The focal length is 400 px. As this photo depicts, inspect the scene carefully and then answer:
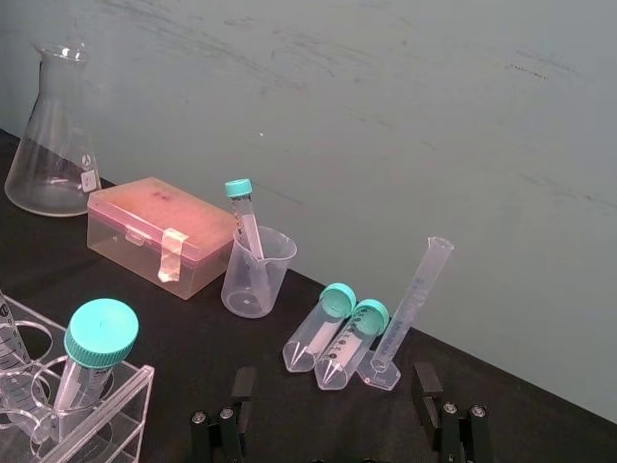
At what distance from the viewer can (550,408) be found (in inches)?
14.48

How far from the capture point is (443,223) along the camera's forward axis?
24.48 inches

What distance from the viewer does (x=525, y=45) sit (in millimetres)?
515

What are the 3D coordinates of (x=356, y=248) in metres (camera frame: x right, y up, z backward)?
(0.084, -0.030, -0.690)

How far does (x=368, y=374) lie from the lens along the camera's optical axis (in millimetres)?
327

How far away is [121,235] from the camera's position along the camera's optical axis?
0.342 meters

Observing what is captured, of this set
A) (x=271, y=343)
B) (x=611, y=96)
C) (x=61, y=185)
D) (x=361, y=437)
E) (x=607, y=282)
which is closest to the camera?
(x=361, y=437)

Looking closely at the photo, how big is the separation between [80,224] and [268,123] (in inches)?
14.78

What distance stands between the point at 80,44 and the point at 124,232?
0.629 m

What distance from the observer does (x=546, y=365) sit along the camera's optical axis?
62.7cm

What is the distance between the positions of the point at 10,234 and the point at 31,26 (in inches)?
26.29

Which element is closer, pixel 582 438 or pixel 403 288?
pixel 582 438

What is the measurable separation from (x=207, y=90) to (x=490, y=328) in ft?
2.085

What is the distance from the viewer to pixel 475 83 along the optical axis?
21.63 inches

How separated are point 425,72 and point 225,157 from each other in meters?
0.373

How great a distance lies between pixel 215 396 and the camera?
0.886ft

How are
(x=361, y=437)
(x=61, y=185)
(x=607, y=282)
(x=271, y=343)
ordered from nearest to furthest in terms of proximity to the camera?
1. (x=361, y=437)
2. (x=271, y=343)
3. (x=61, y=185)
4. (x=607, y=282)

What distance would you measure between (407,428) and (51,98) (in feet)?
1.369

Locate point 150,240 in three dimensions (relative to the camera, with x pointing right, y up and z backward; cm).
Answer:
(-13.2, -0.8, -33.0)

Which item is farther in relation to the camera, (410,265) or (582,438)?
(410,265)

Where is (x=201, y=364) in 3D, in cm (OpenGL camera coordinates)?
(-8.0, -9.9, -29.1)

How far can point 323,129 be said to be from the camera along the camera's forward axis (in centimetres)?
65.0
